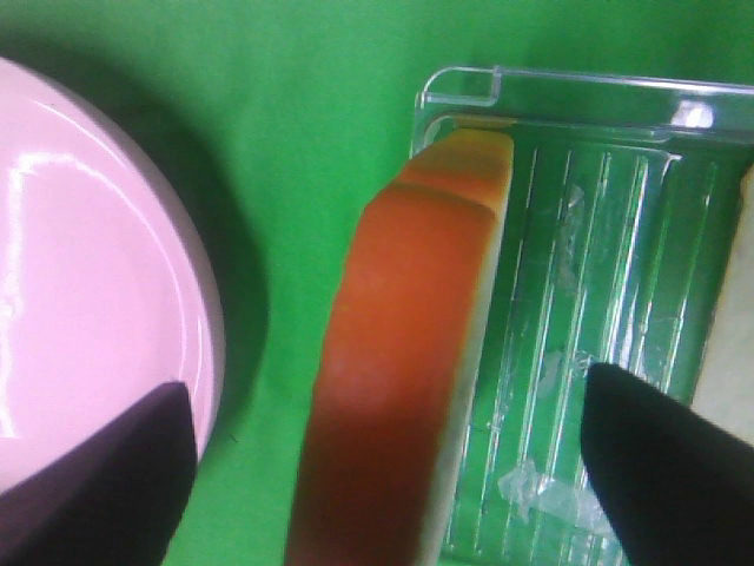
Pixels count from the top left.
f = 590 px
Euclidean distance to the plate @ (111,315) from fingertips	15.5cm
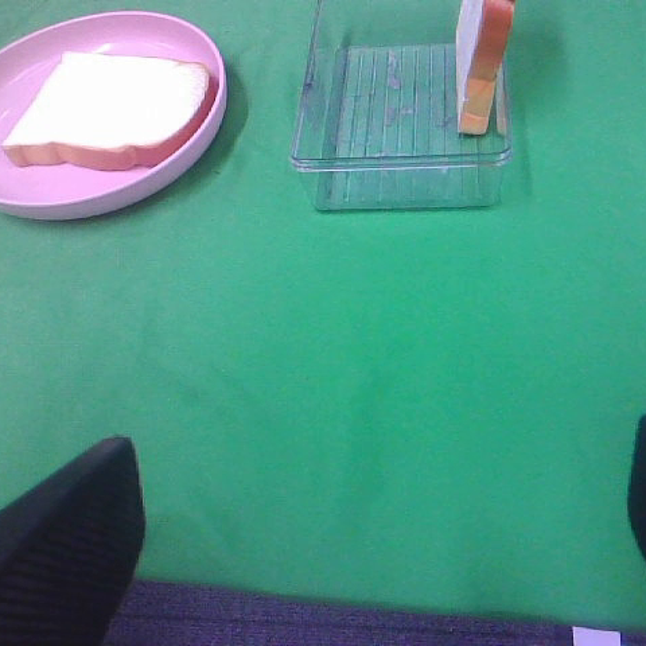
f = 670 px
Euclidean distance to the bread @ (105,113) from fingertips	41.8cm
